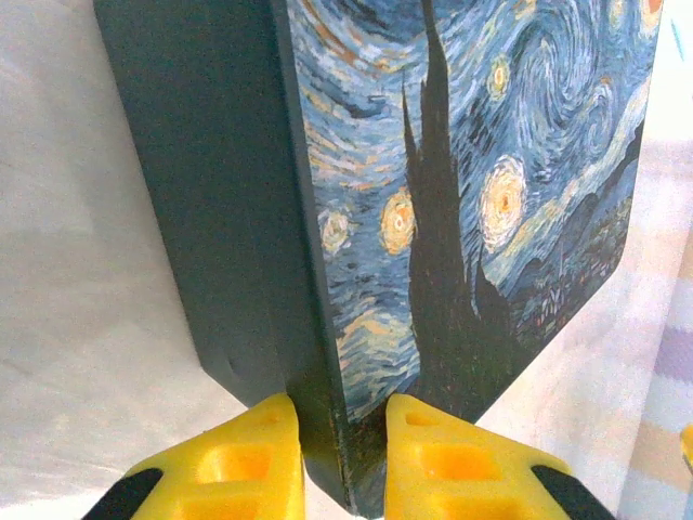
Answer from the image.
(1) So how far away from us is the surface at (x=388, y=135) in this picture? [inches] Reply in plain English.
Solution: Looking through the camera, the surface at (x=388, y=135) is about 3.0 in away.
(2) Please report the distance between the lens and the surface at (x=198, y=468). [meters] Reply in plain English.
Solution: The depth of the surface at (x=198, y=468) is 0.065 m.
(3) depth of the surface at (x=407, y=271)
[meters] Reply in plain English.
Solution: Seen from the camera, the surface at (x=407, y=271) lies at a depth of 0.087 m.
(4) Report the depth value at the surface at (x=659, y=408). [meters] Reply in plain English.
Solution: The estimated depth of the surface at (x=659, y=408) from the camera is 0.743 m.
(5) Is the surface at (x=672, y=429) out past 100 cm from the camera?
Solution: no
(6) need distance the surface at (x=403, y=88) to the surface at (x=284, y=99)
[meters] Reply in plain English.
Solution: Taking depth into account, the surface at (x=403, y=88) and the surface at (x=284, y=99) are 0.025 m apart.
